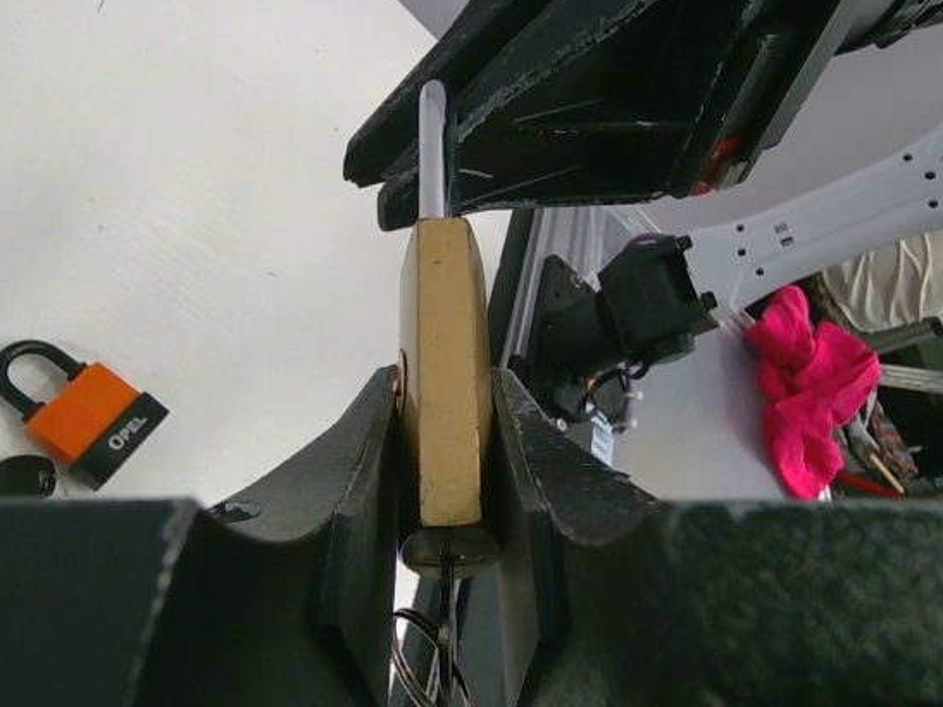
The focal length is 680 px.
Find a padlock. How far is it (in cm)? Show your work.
Position in the image: (97, 421)
Edge pixels: (12, 343), (131, 453)
Apparent size = sqrt((131 - 12)**2 + (453 - 343)**2) = 162 px
Actual size ~ 7.2 cm
Depth = focal length * actual size / apparent size = 680 * 7.2 / 162 = 30.2 cm
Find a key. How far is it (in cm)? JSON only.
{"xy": [28, 475], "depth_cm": 28.4}
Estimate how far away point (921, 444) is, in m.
2.93
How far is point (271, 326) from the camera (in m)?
0.41
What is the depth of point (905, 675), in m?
0.03
